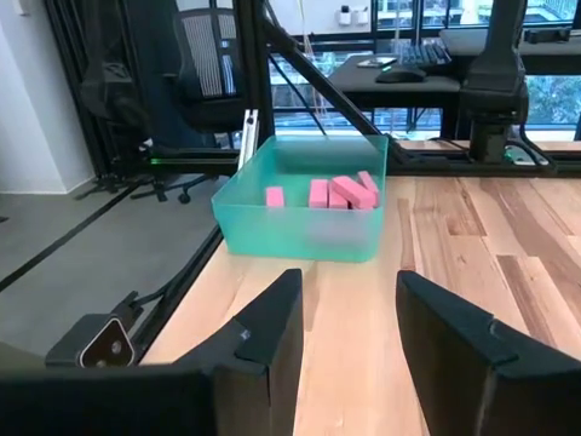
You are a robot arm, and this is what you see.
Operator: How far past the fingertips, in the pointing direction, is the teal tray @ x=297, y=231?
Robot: 28.7 centimetres more.
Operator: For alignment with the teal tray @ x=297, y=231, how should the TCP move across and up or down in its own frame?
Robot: Shift 3.8 centimetres to the left and 10.4 centimetres down.
